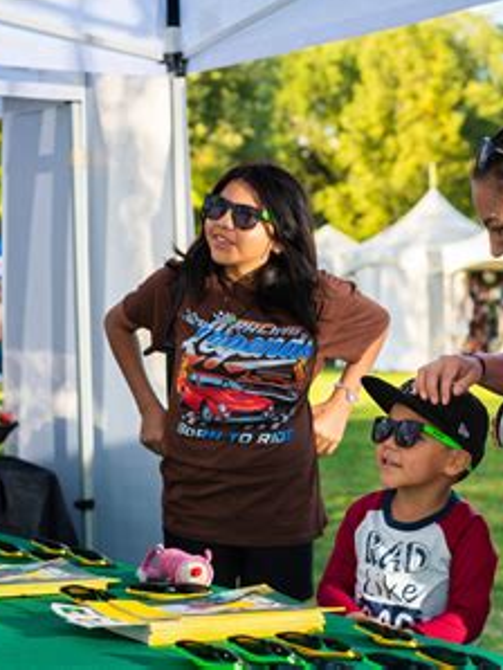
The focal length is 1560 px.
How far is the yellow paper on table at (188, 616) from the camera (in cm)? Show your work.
Edges: (75, 626), (321, 609)
Real size ≈ 35.8 cm
Apparent size = √((321 − 75)² + (626 − 609)²) = 247 px
Distance = focal length × real size / apparent size = 1560 × 35.8 / 247 = 226.1 cm
